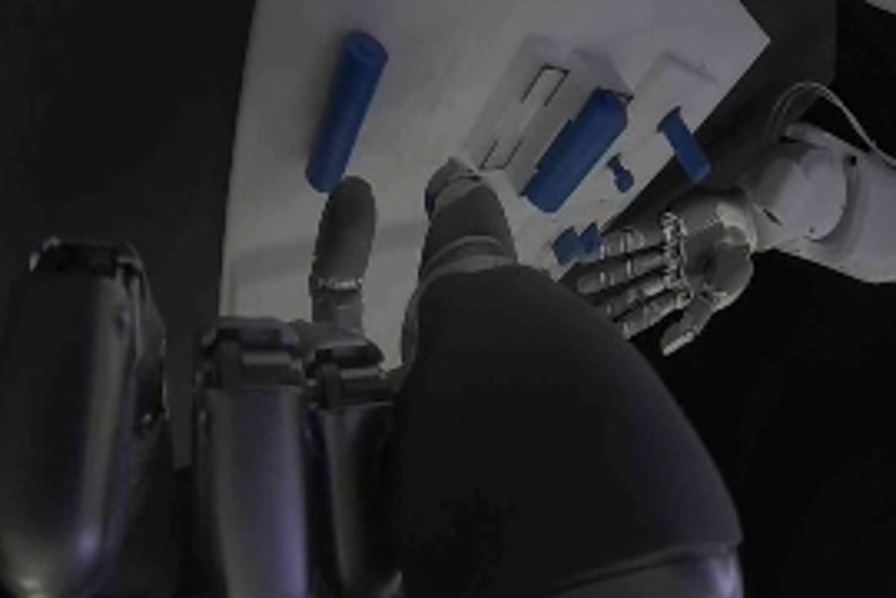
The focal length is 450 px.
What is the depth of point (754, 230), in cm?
39.3
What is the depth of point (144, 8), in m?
0.10
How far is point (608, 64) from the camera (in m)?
0.20
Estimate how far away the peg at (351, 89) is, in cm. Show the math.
Physical span ≈ 4.9 cm
Endpoints: (317, 191), (370, 33)
Span in pixels = sqrt((370 - 317)^2 + (191 - 33)^2) = 167 px
Depth = focal length * physical span / span in pixels = 450 * 4.9 / 167 = 13.2 cm
